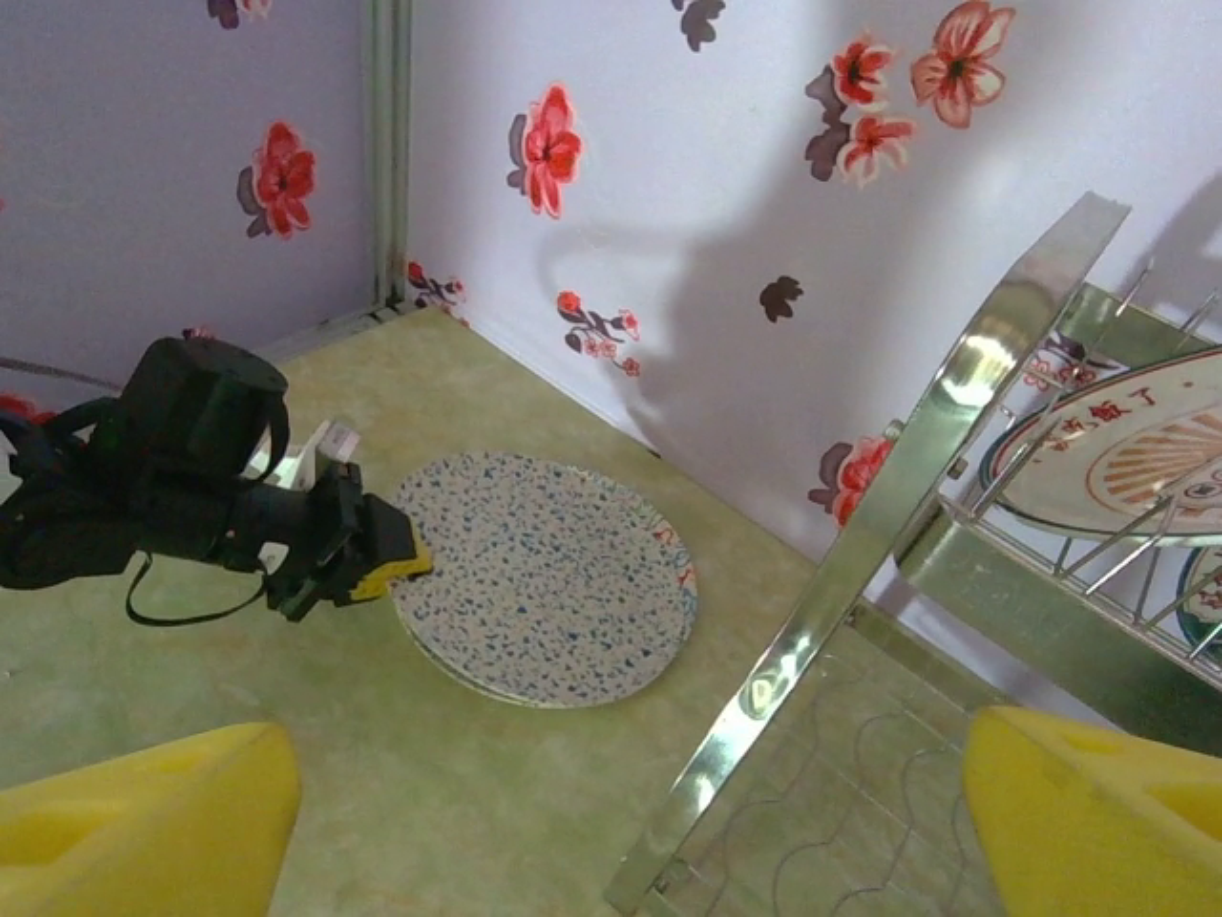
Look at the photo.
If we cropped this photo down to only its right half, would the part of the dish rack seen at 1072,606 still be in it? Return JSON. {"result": "yes"}
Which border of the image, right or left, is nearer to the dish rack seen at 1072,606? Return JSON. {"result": "right"}
